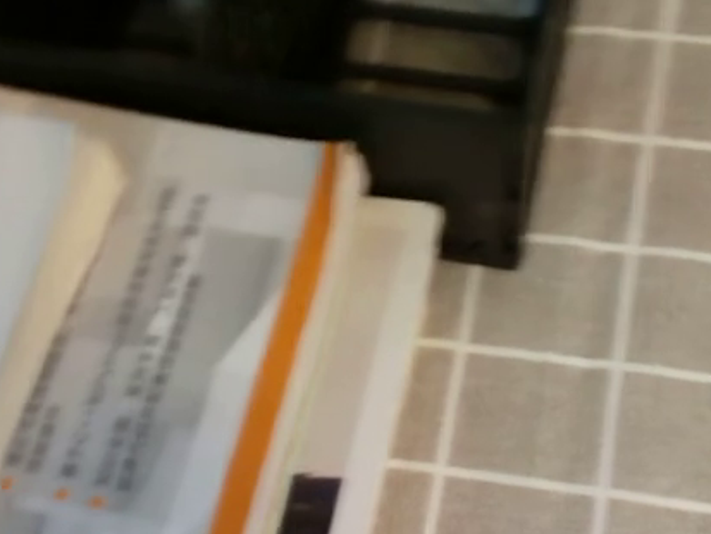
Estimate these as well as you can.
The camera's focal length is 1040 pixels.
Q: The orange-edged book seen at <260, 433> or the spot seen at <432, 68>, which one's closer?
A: The orange-edged book
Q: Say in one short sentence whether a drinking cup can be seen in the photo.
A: No, there is no drinking cup in view.
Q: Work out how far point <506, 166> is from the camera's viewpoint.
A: Approximately 27 cm
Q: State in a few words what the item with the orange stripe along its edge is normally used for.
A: Reading printed information
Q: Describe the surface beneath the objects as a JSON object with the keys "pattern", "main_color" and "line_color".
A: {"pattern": "grid", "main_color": "grey-beige", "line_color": "white"}
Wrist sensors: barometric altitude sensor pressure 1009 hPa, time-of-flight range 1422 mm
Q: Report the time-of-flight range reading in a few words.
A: 1422 mm
